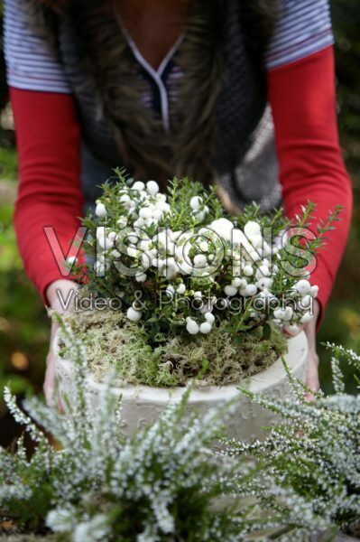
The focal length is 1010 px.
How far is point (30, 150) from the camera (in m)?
1.62
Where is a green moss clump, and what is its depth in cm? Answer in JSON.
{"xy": [170, 353], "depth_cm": 117.7}
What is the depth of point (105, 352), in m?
1.20
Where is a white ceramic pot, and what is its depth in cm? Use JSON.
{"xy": [201, 399], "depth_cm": 113.9}
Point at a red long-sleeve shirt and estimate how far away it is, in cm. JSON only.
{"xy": [292, 144], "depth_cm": 158.1}
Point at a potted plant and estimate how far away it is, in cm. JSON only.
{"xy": [189, 300], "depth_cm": 117.2}
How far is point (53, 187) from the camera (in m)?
1.61
